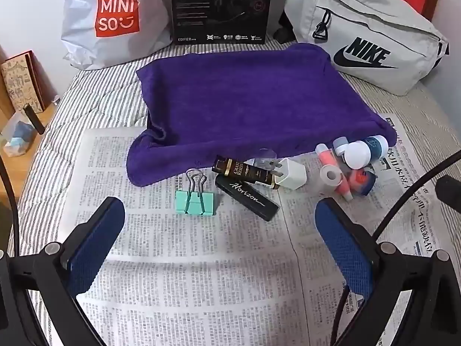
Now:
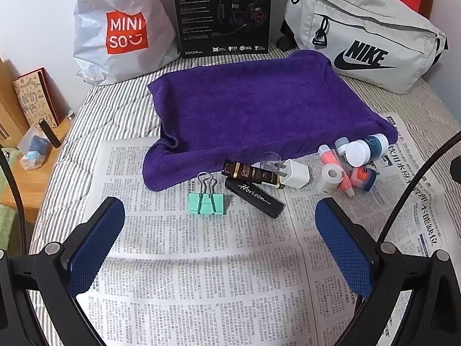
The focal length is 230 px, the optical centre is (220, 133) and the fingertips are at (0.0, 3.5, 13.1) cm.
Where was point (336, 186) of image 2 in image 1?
[334, 189]
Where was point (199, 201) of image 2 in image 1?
[186, 200]
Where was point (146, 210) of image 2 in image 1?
[129, 207]
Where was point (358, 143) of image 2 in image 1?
[358, 144]
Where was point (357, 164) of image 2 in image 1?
[356, 166]
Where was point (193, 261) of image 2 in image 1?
[179, 266]
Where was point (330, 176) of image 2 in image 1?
[328, 178]
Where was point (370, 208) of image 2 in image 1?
[367, 213]
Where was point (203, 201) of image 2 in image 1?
[191, 199]
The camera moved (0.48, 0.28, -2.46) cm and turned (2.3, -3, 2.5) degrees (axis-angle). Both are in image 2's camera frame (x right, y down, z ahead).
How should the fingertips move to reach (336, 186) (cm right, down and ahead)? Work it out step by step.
Same point in image 1: (334, 189)
Lens distortion: noticeable, but triangulation still works here
Without the rotation = (334, 189) rotated by (-2.3, 3, -2.5) degrees = (353, 195)
Shift in x = 353 - 336 = 17 px
Pixels from centre = 353 - 220 = 133 px
Depth = (focal length · move right - pixels from centre · move ahead) / shift = (230 · 0.48 - 133 · (-2.46)) / 17 = (110.4 - (-327.18)) / 17 = 437.58 / 17 = 25.7 cm
Right of the camera ≈ 14.7 cm
Down from the camera ≈ 6.7 cm
From the fingertips = (right, down, depth) - fingertips = (14.7, 6.7, 25.7) - (0.0, 3.5, 13.1) = (14.7, 3.2, 12.6) cm
Between the fingers? no
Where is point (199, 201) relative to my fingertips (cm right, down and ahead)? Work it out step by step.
Same point in image 1: (186, 200)
Lens distortion: small
Without the rotation = (186, 200) rotated by (-2.3, 3, -2.5) degrees = (201, 211)
Shift in y = 211 - 201 = 10 px
Pixels from centre = 211 - 133 = 78 px
Depth = (focal length · move down - pixels from centre · move ahead) / shift = (230 · 0.28 - 78 · (-2.46)) / 10 = (64.4 - (-191.88)) / 10 = 256.28 / 10 = 25.6 cm
Right of the camera ≈ -2.4 cm
Down from the camera ≈ 7.8 cm
From the fingertips = (right, down, depth) - fingertips = (-2.4, 7.8, 25.6) - (0.0, 3.5, 13.1) = (-2.4, 4.3, 12.5) cm
Between the fingers? no
